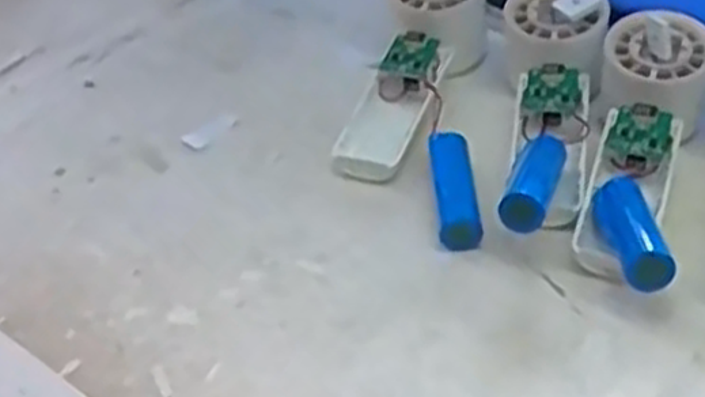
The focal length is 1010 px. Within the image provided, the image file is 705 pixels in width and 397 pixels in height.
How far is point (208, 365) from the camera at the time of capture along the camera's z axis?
45.5 centimetres

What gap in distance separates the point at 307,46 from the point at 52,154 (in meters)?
0.167

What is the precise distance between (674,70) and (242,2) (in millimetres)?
304

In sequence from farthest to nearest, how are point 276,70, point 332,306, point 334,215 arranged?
point 276,70 → point 334,215 → point 332,306

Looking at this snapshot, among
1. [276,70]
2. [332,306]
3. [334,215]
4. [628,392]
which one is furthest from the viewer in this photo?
[276,70]

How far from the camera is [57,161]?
0.574 meters

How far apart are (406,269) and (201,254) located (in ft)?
0.341

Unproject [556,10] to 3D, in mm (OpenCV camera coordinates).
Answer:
(112, -103, 550)

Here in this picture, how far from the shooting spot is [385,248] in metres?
0.500

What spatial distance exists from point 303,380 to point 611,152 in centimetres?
19.6

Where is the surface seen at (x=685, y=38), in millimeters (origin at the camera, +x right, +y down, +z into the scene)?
(173, -83, 516)

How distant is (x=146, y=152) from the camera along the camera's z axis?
58.0 centimetres

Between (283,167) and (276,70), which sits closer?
(283,167)

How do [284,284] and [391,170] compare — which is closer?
[284,284]

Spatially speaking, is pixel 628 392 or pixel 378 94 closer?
pixel 628 392

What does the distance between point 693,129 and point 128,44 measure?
1.166 ft

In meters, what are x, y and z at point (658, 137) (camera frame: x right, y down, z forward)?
(0.152, -0.030, 0.494)

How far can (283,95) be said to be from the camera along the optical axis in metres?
0.600

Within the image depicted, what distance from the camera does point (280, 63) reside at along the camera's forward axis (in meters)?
0.624

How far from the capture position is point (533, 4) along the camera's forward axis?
560 millimetres

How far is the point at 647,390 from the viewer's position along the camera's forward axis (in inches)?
16.39

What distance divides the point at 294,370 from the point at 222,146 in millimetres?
175

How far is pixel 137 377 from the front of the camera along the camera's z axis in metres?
0.452
